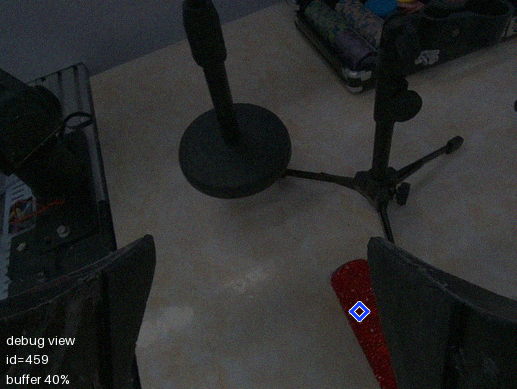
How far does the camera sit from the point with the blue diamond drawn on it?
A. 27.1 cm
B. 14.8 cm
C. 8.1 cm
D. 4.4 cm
A. 27.1 cm

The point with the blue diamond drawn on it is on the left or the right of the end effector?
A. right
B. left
A. right

